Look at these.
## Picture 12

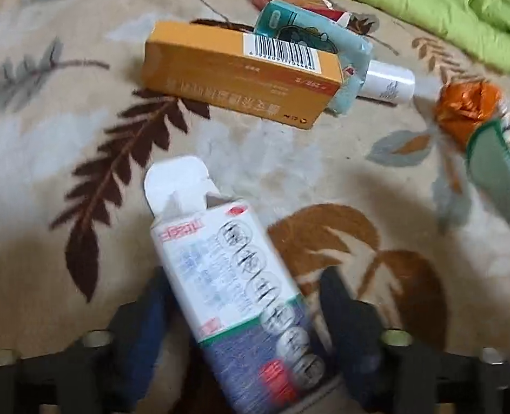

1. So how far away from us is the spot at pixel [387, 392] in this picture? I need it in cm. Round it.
7 centimetres.
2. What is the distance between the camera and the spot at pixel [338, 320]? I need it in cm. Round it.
9 centimetres.
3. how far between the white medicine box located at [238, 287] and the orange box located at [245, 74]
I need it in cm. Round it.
11 centimetres.
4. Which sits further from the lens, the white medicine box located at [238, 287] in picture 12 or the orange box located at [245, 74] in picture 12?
The orange box.
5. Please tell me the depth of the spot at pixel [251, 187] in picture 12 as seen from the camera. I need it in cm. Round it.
16 centimetres.
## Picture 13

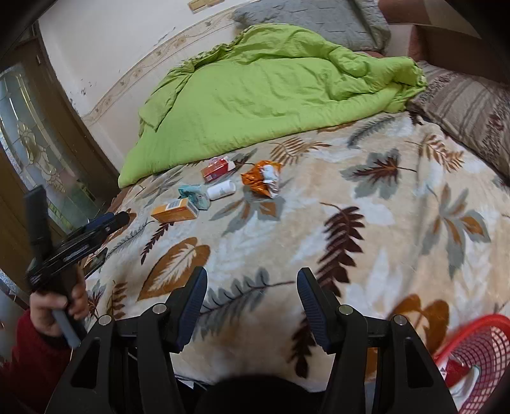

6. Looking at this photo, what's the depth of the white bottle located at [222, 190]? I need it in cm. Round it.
41 centimetres.
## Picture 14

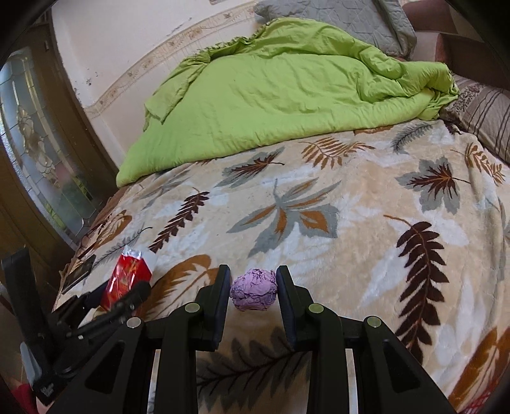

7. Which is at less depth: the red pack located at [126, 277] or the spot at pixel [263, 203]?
The red pack located at [126, 277].
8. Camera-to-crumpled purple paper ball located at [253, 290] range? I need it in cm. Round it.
11 centimetres.
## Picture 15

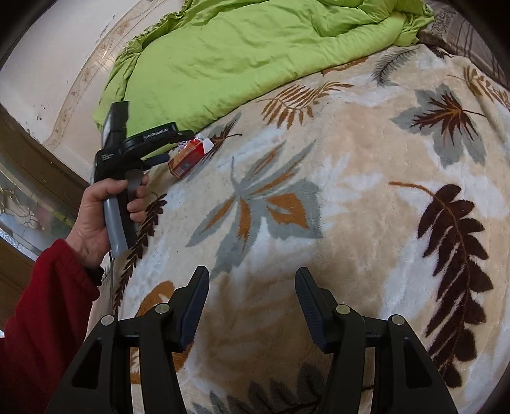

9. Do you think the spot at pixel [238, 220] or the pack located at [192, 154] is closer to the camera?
The spot at pixel [238, 220].
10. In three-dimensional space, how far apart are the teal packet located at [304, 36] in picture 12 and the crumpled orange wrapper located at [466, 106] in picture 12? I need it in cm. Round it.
15 centimetres.
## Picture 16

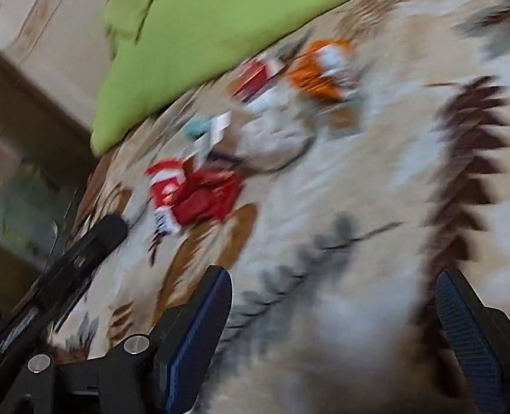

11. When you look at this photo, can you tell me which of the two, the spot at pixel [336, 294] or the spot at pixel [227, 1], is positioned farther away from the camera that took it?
The spot at pixel [227, 1].
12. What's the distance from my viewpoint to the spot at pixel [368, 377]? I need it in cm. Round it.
20 centimetres.
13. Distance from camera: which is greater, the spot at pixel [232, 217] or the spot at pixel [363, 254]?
The spot at pixel [232, 217].
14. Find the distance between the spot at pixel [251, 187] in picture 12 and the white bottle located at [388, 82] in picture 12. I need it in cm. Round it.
14 centimetres.
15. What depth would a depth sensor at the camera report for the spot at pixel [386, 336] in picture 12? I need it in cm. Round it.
8 centimetres.
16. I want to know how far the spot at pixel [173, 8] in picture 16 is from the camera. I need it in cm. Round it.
67 centimetres.
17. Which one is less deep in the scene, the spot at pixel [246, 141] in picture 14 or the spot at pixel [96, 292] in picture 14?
The spot at pixel [96, 292] in picture 14.
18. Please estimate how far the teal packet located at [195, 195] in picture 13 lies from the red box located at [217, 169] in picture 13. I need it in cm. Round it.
12 centimetres.
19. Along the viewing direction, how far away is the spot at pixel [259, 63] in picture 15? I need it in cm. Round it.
32 centimetres.
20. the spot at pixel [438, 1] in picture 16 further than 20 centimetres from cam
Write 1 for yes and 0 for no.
1
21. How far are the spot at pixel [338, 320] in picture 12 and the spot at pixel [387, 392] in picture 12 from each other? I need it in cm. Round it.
3 centimetres.
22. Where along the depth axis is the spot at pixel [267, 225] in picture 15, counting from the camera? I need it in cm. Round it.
17 centimetres.
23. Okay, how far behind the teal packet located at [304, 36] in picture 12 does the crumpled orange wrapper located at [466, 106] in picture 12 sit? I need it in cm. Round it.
3 centimetres.
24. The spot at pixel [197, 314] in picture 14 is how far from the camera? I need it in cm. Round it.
7 centimetres.
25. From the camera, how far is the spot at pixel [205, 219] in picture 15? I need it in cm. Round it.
22 centimetres.
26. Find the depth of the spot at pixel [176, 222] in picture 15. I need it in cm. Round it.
26 centimetres.
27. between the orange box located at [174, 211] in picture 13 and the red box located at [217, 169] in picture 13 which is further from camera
The red box.
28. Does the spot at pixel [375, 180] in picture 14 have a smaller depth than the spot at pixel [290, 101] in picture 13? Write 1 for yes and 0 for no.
1
